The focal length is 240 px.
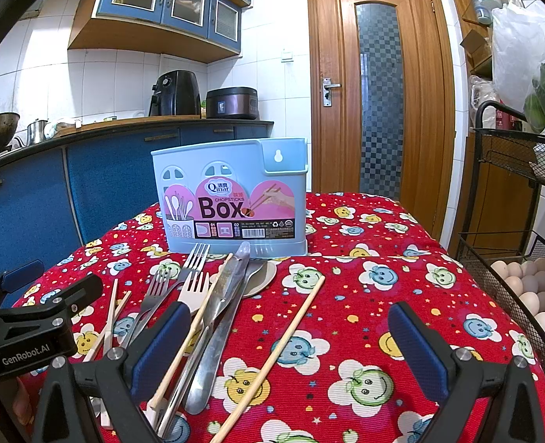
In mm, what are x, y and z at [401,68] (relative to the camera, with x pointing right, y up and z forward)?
(718, 905, 1026)

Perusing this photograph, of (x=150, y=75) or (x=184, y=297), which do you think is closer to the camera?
(x=184, y=297)

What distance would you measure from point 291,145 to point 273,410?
0.927 feet

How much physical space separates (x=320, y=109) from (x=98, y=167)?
1.211 metres

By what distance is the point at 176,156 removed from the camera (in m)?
0.258

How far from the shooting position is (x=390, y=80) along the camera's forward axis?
1.085 m

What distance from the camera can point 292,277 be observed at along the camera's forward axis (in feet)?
0.757

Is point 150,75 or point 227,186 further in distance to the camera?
point 150,75

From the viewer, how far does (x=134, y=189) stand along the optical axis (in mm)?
699

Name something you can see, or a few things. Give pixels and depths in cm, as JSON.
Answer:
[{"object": "box", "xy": [231, 198], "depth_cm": 26.3}]

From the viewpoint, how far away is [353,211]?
0.421 meters

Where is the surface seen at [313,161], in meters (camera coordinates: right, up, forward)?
(0.250, 0.373, 1.446)

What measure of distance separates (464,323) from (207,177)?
28.9cm

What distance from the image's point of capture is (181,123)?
32.78 inches

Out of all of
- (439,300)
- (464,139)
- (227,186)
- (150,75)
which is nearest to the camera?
(439,300)

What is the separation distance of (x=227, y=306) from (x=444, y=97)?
1.501 meters

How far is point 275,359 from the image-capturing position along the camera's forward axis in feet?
0.456

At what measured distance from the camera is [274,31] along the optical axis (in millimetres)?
1240
